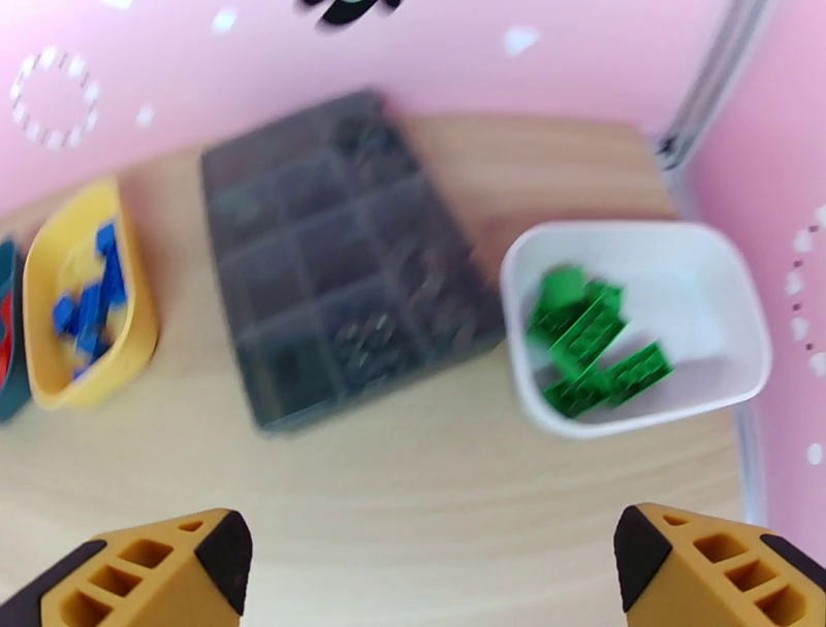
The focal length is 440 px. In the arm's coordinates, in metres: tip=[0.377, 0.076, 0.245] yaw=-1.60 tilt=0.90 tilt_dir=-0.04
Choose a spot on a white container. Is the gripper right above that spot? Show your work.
White container: at (641, 243)
Going straight down, the gripper lands at: (427, 518)
Error right in the image: about 0.193 m
Error up in the image: about 0.214 m
Image right, in the arm's axes = (cos(yaw), sin(yaw)) = (cos(-1.60), sin(-1.60)) = (-0.029, -1.000)
Image up, in the arm's axes = (-sin(yaw), cos(yaw)) = (1.000, -0.029)
Move = error right * image right + error up * image up = 0.193 * (-0.029, -1.000) + 0.214 * (1.000, -0.029) = (0.208, -0.199) m
New position = tip + move = (0.377, 0.076) + (0.208, -0.199) = (0.585, -0.123) m
Length of the move = sqrt(0.208^2 + (-0.199)^2) = 0.288 m
Lined up (within 0.02 m)? 0.288 >= 0.02, so no
